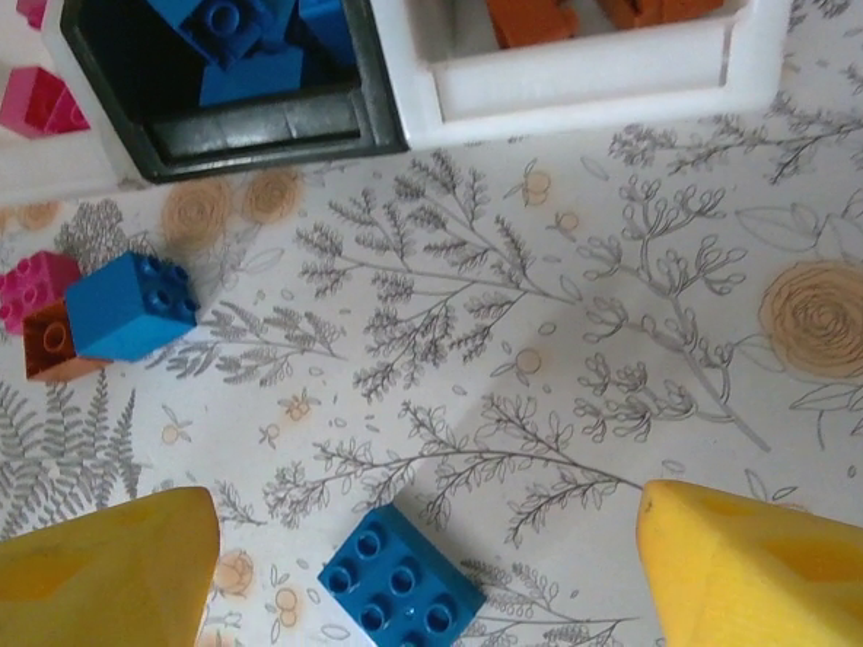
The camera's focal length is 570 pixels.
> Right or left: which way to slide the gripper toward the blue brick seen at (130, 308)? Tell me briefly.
Pretty sure it's left.
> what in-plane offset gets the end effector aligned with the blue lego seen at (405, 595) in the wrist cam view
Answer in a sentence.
Move 0.2 inches left and 3.7 inches down to align with the blue lego seen at (405, 595).
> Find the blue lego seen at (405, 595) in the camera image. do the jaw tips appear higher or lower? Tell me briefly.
The jaw tips are higher in the camera image.
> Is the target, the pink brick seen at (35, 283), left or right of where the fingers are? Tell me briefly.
Should be left.
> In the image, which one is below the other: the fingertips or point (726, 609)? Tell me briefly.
Point (726, 609) appears below the fingertips in the image.
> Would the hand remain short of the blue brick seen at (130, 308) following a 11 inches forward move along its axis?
no
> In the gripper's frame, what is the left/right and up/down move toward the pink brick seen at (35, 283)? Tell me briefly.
The gripper should go 7.2 inches left and 1.4 inches down.
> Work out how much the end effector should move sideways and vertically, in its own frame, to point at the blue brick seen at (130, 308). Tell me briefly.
You'd move 4.7 inches left and 1.2 inches down.
